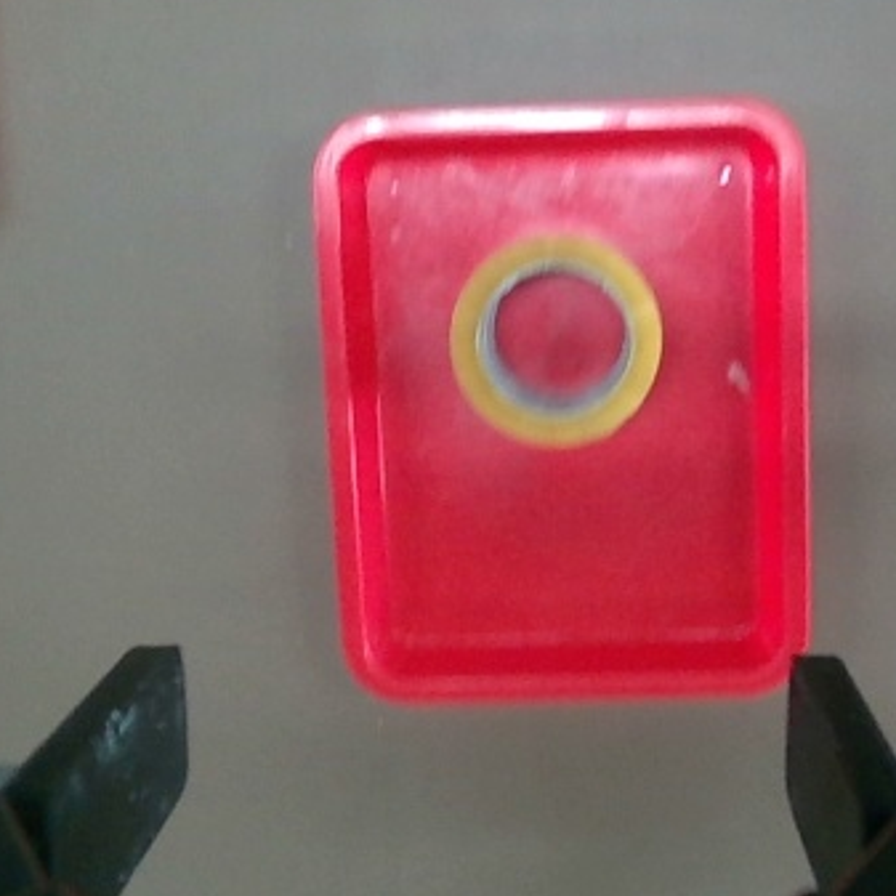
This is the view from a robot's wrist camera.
Is the tray seen at 559,668 too wide to be grasped by fingers that can open only to 20 in?
Answer: nope
Up or down in the image: which way must the tape move to reach the tray seen at 559,668?
Answer: down
